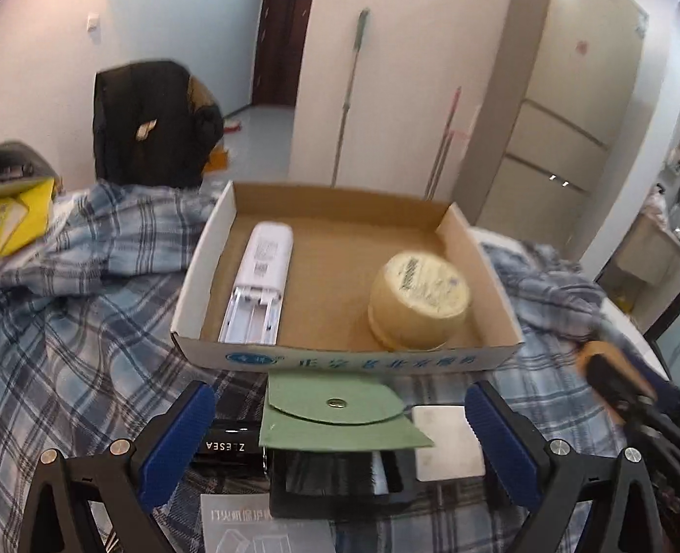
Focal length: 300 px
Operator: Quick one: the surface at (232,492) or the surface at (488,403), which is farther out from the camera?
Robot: the surface at (232,492)
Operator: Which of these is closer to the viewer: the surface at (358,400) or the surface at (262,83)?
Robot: the surface at (358,400)
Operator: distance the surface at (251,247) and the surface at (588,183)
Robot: 56.7 in
